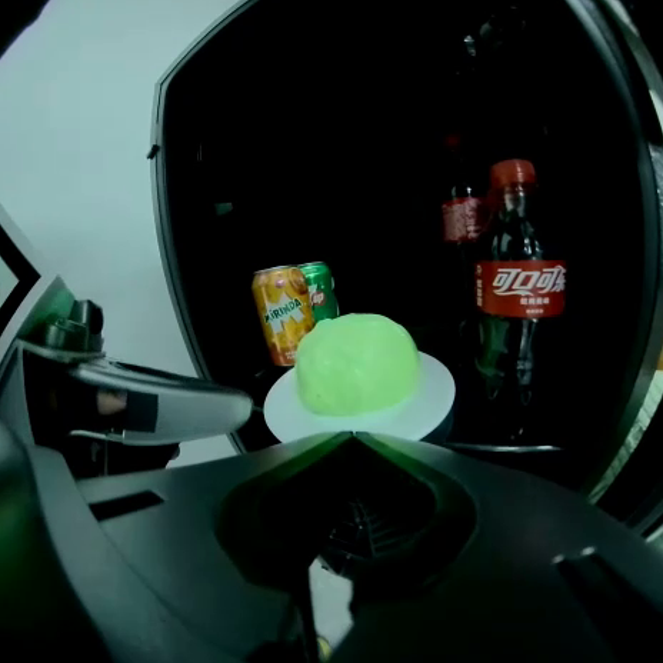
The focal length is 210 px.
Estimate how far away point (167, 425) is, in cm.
9.3
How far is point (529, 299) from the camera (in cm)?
10.3
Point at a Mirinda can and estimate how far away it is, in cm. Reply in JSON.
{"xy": [279, 289], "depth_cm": 22.3}
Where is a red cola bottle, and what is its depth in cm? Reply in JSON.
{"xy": [517, 285], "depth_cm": 10.5}
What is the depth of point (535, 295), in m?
0.101
